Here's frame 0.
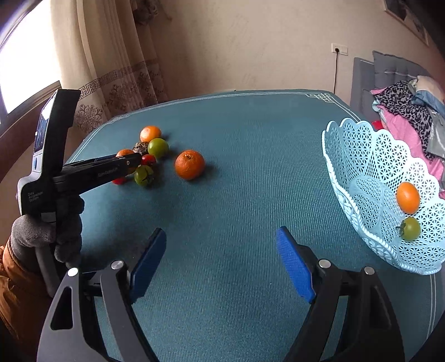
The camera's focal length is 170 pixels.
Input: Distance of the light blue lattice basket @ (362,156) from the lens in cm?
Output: 17.8
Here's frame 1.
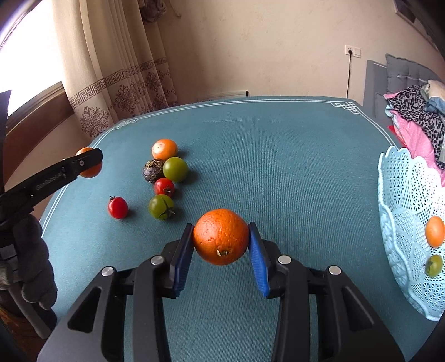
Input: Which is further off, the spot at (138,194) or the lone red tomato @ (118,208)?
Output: spot at (138,194)
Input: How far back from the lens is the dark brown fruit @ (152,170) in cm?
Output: 22.9
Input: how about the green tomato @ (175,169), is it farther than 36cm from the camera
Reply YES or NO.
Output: NO.
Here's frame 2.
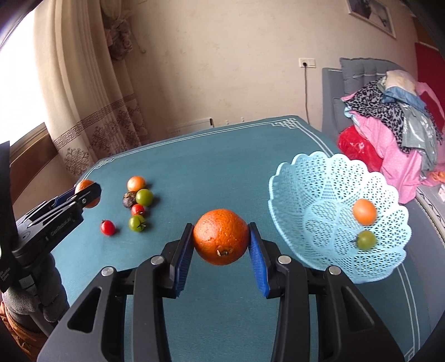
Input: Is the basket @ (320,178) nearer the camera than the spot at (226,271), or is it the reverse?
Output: spot at (226,271)
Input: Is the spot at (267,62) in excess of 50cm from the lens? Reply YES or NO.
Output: YES.
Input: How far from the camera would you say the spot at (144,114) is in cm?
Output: 131.9
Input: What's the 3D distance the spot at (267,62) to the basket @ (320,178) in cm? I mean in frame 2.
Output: 134.9
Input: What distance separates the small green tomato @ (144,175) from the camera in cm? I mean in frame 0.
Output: 21.3
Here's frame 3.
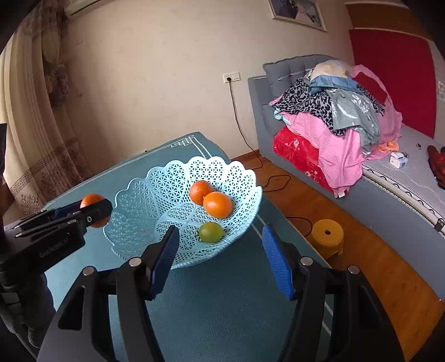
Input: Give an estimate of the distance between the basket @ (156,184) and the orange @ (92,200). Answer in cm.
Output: 14.6
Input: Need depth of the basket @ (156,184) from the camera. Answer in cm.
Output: 28.7
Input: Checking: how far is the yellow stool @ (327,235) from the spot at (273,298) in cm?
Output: 79.6
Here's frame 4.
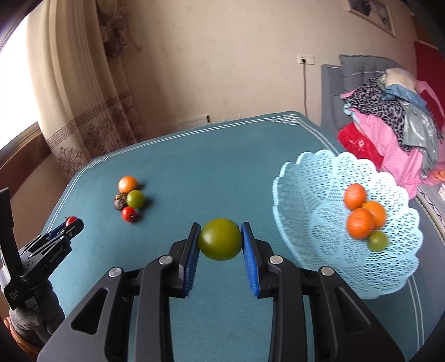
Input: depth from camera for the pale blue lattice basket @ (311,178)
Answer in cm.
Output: 22.4
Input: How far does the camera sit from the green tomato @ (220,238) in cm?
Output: 10.1
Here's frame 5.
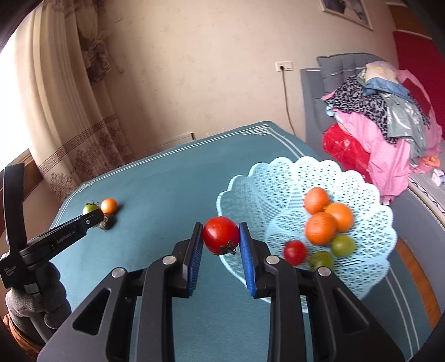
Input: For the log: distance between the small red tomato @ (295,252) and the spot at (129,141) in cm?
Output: 157.6
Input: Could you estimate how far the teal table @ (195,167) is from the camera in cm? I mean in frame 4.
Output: 34.9
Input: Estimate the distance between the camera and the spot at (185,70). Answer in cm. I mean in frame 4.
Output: 111.0
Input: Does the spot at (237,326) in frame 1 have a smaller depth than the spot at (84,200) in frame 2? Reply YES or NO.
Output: YES.
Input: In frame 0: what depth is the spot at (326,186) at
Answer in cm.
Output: 17.9
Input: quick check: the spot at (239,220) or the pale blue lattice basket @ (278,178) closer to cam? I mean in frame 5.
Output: spot at (239,220)
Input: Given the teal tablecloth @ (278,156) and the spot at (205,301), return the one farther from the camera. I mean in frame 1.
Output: teal tablecloth @ (278,156)
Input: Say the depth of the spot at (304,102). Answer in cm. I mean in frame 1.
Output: 35.6
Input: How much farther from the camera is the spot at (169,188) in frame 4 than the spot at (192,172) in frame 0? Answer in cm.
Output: 10.5
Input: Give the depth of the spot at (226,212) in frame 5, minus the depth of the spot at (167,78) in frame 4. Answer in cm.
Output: -94.5
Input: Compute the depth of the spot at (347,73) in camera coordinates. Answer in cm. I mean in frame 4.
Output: 94.3
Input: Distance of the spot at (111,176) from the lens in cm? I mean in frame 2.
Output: 42.2
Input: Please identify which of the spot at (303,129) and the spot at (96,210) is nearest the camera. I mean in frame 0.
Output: spot at (96,210)
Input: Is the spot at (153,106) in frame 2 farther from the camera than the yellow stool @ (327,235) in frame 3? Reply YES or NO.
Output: YES.
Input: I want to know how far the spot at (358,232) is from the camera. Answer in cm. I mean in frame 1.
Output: 13.4
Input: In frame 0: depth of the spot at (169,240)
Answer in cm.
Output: 16.7
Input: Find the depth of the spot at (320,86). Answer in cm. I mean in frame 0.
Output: 112.9
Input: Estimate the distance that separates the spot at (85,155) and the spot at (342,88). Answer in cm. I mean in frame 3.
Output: 213.5
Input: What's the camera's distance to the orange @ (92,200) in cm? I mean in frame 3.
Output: 14.4
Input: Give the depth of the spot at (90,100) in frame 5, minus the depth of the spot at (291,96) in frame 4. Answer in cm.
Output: -53.2
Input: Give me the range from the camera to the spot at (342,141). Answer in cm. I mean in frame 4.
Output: 116.5
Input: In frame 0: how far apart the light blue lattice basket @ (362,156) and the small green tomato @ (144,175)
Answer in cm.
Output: 30.5
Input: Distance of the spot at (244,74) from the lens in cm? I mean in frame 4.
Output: 117.4
